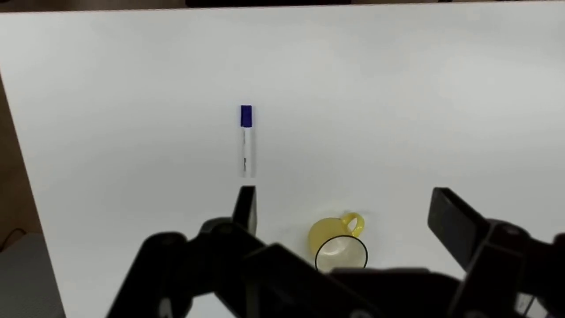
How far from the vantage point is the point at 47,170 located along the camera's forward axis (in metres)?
0.55

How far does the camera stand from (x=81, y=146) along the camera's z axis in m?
0.55

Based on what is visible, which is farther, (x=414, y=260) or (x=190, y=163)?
(x=414, y=260)

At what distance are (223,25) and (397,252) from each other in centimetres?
55.6

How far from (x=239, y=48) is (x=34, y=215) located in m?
1.29

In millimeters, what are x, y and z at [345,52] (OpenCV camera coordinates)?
(107, -187, 562)

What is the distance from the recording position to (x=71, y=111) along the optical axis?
1.740 feet

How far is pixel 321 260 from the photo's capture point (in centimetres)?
63.1

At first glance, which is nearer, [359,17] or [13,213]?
[359,17]

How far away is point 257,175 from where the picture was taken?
0.60 m

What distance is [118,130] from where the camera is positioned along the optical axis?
548 millimetres

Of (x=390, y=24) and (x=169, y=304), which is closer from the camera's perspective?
(x=169, y=304)

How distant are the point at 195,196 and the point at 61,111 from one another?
25.7 cm

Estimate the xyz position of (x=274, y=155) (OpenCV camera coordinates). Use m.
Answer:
(-0.018, -0.009, 0.596)

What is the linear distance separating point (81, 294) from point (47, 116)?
0.34m

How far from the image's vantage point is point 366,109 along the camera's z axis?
1.947 feet

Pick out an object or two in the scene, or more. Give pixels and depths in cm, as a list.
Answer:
- cup [324,232]: 61.0 cm

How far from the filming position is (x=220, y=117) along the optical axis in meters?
0.56
